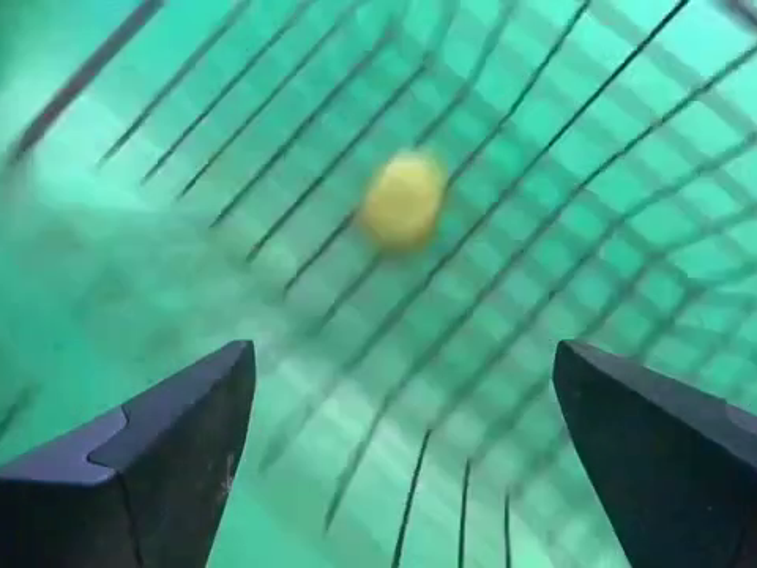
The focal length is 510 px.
How broad is the pale yellow-green fruit at pixel <401, 204>, in centimeters? Format: JSON
Answer: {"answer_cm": 3.9}
The pale yellow-green fruit at pixel <401, 204> — real length, in centimeters? Format: JSON
Answer: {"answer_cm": 5.7}
